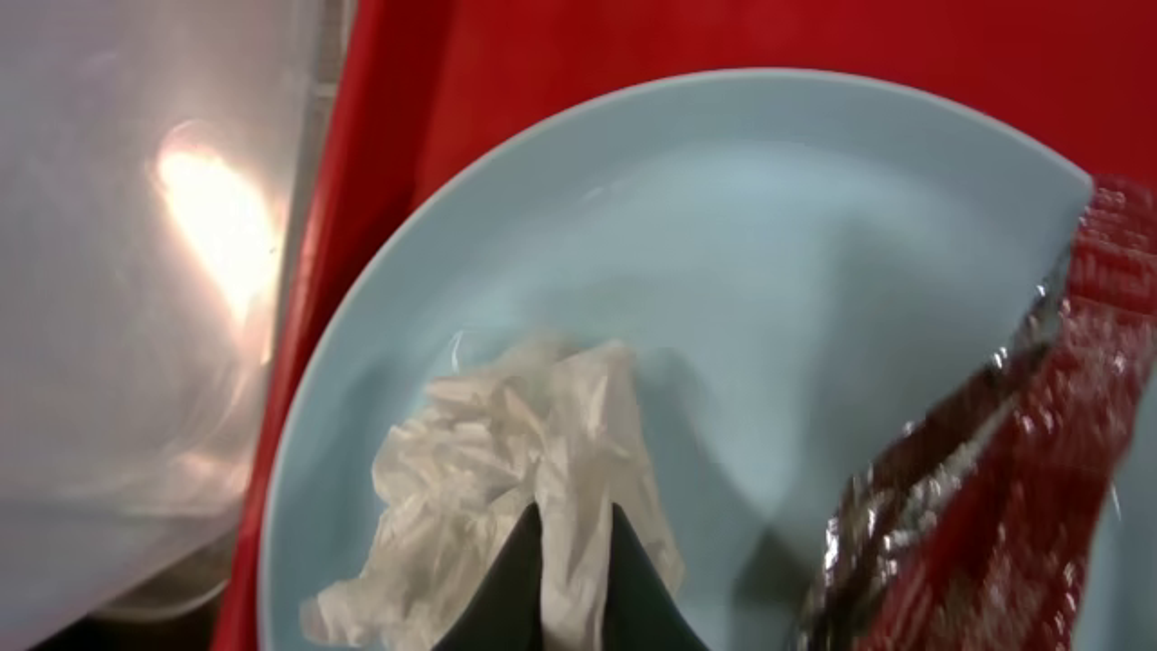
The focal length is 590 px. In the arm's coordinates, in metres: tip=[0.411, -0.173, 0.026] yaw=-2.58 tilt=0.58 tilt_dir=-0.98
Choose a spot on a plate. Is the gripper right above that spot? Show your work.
Plate: pixel (792, 225)
Going straight down, the gripper lands at: (577, 505)
Error right in the image: about 0.046 m
Error up in the image: about 0.061 m
Image right, in the arm's axes = (cos(yaw), sin(yaw)) = (cos(-2.58), sin(-2.58)) = (-0.846, -0.533)
Image up, in the arm's axes = (-sin(yaw), cos(yaw)) = (0.533, -0.846)
Move = error right * image right + error up * image up = 0.046 * (-0.846, -0.533) + 0.061 * (0.533, -0.846) = (-0.006, -0.076) m
Goal = tip + move = (0.411, -0.173) + (-0.006, -0.076) = (0.405, -0.249) m
Length of the move = sqrt((-0.006)^2 + (-0.076)^2) = 0.076 m
Lined up (within 0.02 m)? 0.076 >= 0.02, so no
